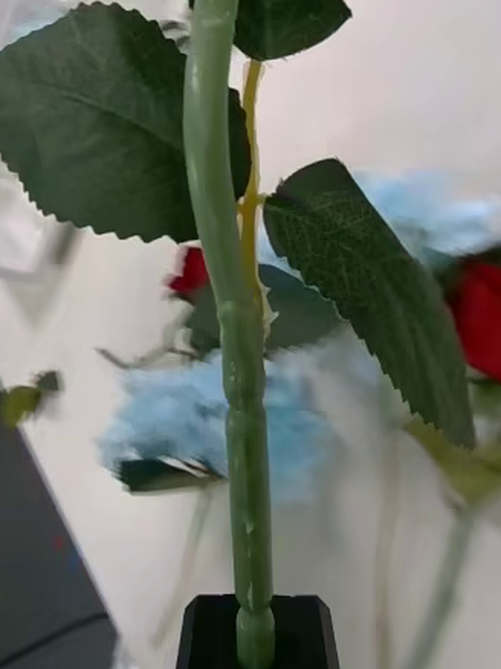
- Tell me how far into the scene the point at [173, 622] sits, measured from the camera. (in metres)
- 0.531 metres
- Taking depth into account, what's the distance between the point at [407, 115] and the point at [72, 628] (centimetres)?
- 210.6 centimetres
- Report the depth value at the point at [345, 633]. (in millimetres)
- 404 millimetres
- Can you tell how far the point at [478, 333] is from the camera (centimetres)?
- 31.1 centimetres
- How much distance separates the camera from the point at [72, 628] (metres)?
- 2.045 metres
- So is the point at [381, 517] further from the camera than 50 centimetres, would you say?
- no
